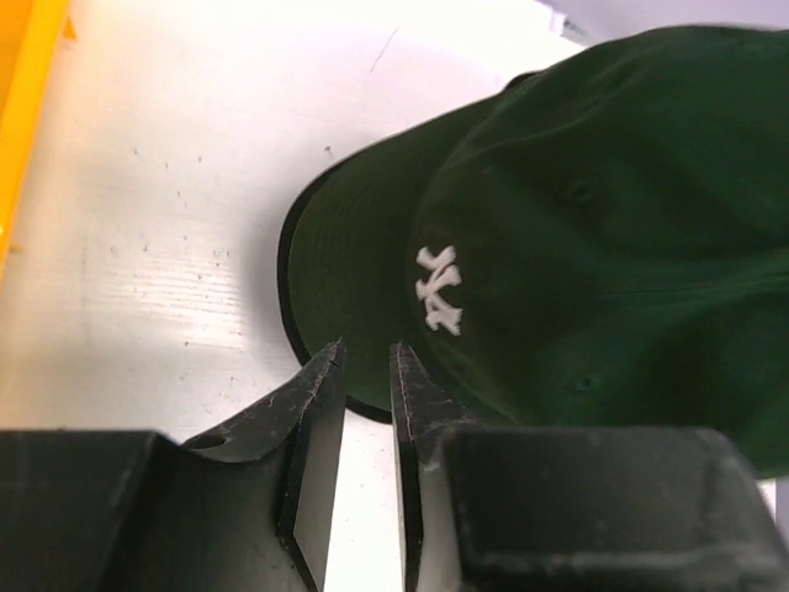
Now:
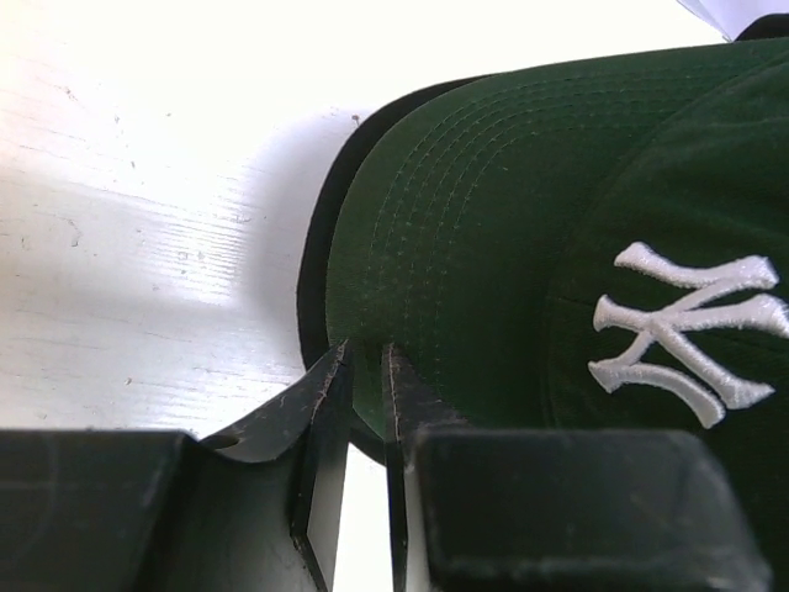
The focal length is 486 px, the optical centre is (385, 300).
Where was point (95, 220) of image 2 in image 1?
[157, 232]
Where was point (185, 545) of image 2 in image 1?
on the gripper
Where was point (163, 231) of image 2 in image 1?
[202, 237]
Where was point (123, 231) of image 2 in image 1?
[176, 239]
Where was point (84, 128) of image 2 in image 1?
[147, 173]
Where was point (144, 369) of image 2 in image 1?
[196, 334]
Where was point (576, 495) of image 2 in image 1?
on the gripper
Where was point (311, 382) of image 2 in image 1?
on the gripper
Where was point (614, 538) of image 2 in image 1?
on the gripper
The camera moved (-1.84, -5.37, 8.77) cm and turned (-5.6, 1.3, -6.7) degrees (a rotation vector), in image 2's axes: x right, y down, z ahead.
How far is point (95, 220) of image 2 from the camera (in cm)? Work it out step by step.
In image 1: (157, 232)
Lens distortion: small
Corrected for the turn = (157, 232) rotated by (5.6, -1.3, 6.7) degrees = (151, 154)
Shift in y = 154 − 220 = -66 px
Pixels from centre = 154 − 300 = -146 px
Depth = (focal length × move down − pixels from centre × move ahead) ÷ shift = (486 × (-5.37) − (-146) × 8.77) ÷ (-66) = (-2609.82 − (-1280.42)) ÷ (-66) = -1329.4 ÷ (-66) = 20.1 cm
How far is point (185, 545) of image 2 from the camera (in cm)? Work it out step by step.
In image 1: it moves with the camera, so can't triangulate
Depth by eye ≈ 3.9 cm
